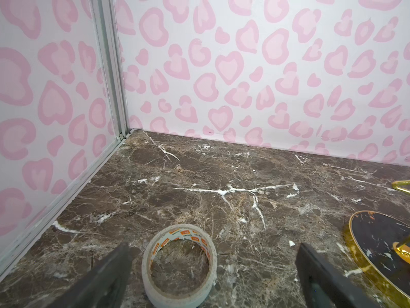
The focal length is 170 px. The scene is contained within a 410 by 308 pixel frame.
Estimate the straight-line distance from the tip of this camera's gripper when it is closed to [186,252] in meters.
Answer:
0.17

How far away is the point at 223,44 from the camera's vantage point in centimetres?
42.4

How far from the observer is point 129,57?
0.45 metres

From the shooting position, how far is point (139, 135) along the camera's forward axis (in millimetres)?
485

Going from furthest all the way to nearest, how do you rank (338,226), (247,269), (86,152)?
(86,152)
(338,226)
(247,269)

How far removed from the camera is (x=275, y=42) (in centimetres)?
41.4

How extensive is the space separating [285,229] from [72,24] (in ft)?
1.74

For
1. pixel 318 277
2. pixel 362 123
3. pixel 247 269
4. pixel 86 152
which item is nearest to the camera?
pixel 318 277

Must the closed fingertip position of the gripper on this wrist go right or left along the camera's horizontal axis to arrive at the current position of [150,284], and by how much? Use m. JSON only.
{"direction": "left", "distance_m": 0.064}

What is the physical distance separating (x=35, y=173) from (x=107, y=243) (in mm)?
183

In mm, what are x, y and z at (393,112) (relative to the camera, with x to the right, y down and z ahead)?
(543, -110, 474)

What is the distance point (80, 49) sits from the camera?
1.207 feet

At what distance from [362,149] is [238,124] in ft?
1.37

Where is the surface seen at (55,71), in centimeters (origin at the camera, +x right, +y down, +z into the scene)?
(-26.8, -13.8, 32.1)

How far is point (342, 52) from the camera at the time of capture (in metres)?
0.41

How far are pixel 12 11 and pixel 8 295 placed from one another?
0.33 m

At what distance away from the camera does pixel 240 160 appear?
1.442 ft

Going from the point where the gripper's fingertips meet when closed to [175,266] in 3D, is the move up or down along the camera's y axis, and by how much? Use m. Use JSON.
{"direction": "down", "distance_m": 0.089}

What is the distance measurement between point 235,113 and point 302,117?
20.1cm

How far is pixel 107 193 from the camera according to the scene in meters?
0.32

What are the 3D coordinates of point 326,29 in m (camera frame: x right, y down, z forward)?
(0.287, -0.275, 0.395)

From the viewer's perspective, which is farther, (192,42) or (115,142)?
(115,142)

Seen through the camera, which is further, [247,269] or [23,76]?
[23,76]

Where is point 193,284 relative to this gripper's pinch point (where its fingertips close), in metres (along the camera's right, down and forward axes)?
(-0.017, 0.102, 0.123)

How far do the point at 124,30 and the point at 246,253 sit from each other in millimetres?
519

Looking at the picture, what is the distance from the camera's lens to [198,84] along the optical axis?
0.47 metres

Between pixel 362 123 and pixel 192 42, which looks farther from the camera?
pixel 362 123
